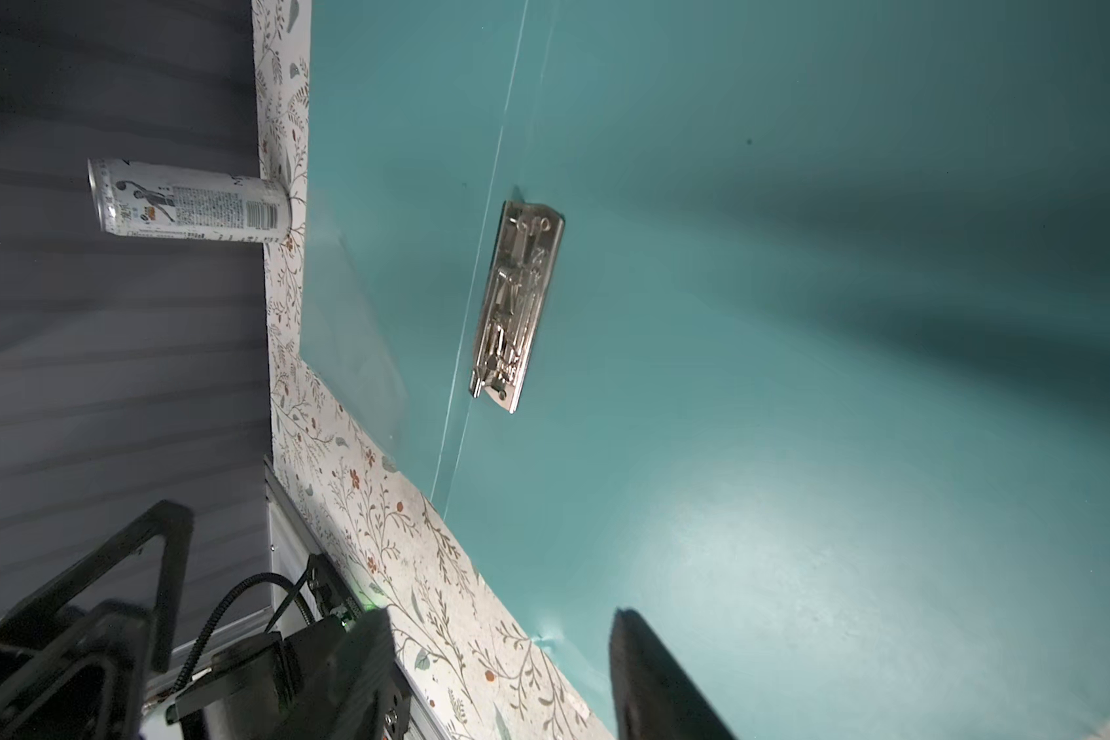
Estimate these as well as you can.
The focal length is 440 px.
**Question:** A point further along the ray from the white drink can at (155, 200) past the metal clip at (531, 224) lies on which side of the metal clip at (531, 224), right or left?
**Answer:** right

**Question:** Moving sideways at a steady speed, the white drink can at (155, 200) would exit the picture quickest by heading which way, right or left?
**Answer:** left

**Question:** Judging sizes from this photo as if everything were the same distance away, would you underestimate or overestimate the size of the white drink can at (155, 200) relative to the metal clip at (531, 224)?
**Answer:** underestimate

